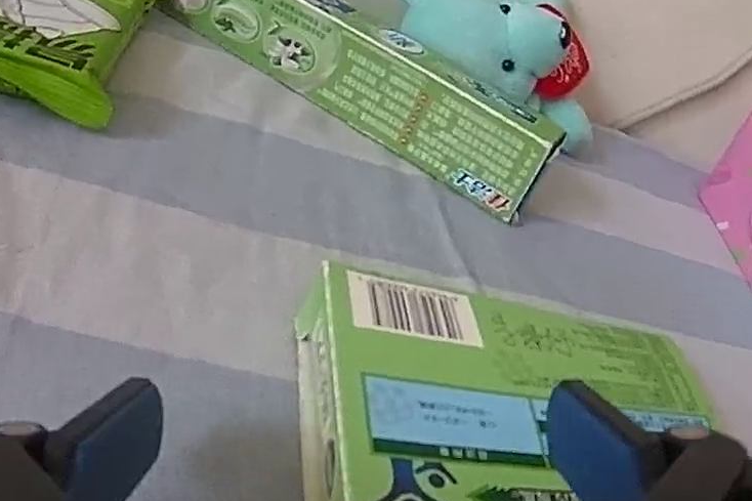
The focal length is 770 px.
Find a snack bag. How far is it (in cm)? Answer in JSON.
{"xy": [13, 28], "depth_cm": 24.1}
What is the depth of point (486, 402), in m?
0.181
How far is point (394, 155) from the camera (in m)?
0.320
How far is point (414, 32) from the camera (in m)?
0.344
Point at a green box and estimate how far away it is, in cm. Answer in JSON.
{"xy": [474, 423], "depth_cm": 17.5}
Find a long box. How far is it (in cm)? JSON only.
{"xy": [371, 68], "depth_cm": 31.2}
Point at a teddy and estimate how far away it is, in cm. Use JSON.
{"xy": [494, 38], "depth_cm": 34.1}
